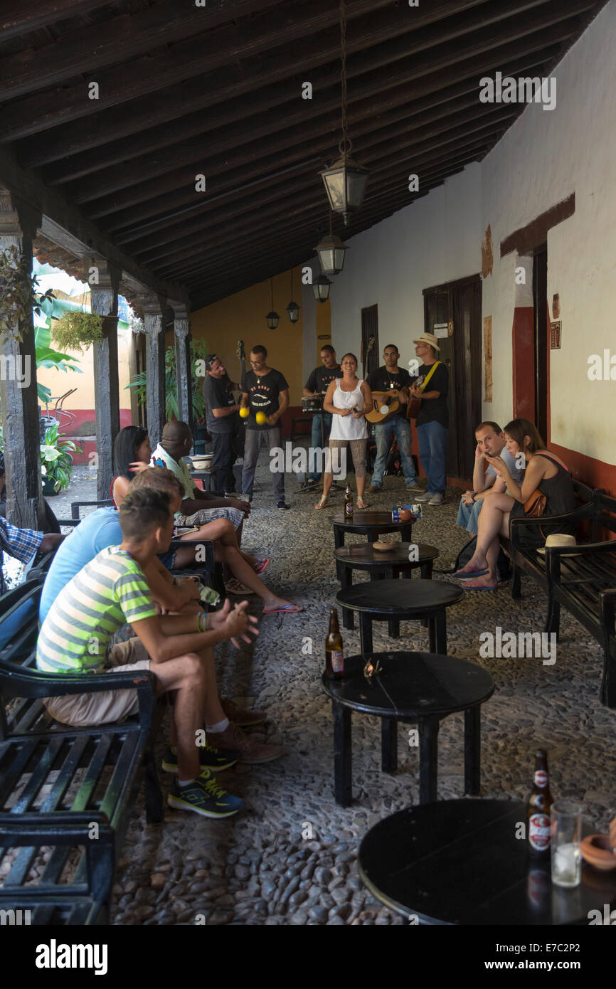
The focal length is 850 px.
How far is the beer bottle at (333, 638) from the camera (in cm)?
289.8
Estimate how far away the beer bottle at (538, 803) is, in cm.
189.6
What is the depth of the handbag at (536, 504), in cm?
540.2
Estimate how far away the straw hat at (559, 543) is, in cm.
488.3
